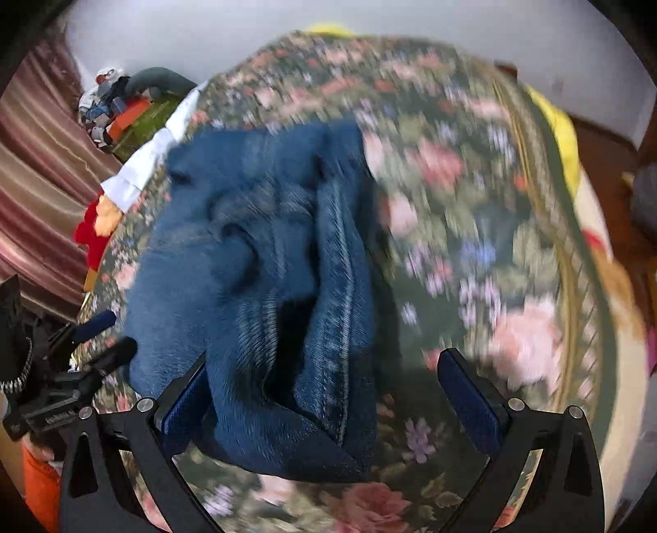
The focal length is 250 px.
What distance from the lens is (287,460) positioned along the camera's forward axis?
77mm

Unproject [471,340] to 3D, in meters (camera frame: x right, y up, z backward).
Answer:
(0.086, -0.039, -0.135)

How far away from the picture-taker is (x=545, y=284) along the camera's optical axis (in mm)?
120

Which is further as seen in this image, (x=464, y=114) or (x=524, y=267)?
(x=464, y=114)

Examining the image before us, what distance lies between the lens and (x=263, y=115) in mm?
412

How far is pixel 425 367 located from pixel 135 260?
0.447 meters

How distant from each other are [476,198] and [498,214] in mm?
22

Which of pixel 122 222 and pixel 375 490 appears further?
pixel 122 222

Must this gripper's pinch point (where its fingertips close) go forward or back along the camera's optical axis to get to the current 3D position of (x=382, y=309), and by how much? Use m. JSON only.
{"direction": "forward", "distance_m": 0.038}

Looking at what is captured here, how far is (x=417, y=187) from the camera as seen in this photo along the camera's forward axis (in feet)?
0.626

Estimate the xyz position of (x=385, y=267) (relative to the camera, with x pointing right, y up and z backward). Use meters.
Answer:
(0.040, 0.007, -0.182)

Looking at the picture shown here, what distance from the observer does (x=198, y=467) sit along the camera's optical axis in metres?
0.142

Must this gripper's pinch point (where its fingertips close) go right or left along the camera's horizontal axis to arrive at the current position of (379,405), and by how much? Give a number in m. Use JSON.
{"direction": "right", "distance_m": 0.028}

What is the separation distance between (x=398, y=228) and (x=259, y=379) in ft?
0.488

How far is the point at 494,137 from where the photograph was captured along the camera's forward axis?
0.194 m

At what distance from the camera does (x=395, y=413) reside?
13.0cm

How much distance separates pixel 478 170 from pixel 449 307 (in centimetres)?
12.8

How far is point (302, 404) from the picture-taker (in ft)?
0.307

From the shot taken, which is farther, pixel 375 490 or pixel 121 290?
pixel 121 290

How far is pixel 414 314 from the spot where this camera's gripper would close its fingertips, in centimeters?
6.2

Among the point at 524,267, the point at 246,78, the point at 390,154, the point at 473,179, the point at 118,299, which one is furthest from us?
the point at 246,78

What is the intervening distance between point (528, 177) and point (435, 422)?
0.746ft

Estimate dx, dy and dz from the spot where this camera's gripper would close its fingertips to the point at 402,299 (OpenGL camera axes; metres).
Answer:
(0.047, 0.021, -0.037)

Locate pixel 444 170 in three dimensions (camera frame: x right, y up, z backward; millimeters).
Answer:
(95, 90, -184)

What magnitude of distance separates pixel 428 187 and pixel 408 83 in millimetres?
201

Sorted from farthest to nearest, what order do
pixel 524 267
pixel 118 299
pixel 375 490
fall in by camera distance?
pixel 118 299 > pixel 524 267 > pixel 375 490

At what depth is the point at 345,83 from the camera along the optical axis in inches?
11.07
